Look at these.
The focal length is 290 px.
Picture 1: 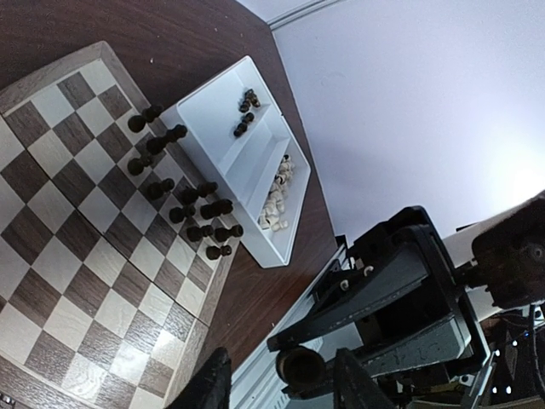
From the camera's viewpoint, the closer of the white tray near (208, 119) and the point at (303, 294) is the white tray near (208, 119).
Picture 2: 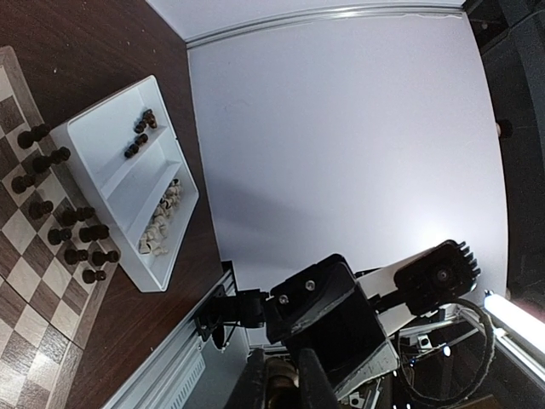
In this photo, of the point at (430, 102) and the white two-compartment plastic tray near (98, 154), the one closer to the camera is the white two-compartment plastic tray near (98, 154).
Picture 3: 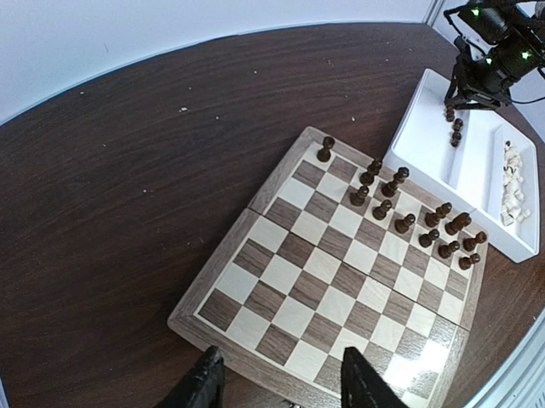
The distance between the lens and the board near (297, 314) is 25 centimeters.
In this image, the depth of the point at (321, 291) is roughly 27 centimeters.
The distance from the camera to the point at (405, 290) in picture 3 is 27 centimeters.
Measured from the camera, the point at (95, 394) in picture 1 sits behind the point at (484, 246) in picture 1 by 6 centimeters.
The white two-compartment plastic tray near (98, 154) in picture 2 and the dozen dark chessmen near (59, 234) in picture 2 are 17 centimeters apart.
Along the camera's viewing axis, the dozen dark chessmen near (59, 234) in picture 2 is 22 centimeters out.
